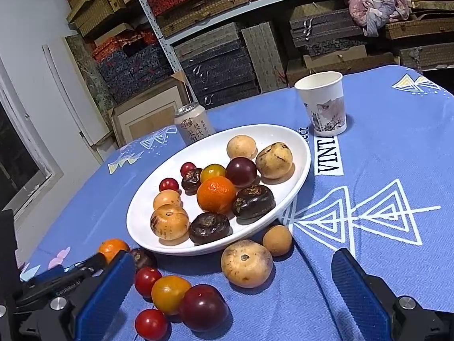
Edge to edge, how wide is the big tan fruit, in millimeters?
45
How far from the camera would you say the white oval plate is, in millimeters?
321
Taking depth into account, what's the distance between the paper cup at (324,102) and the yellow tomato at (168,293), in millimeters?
299
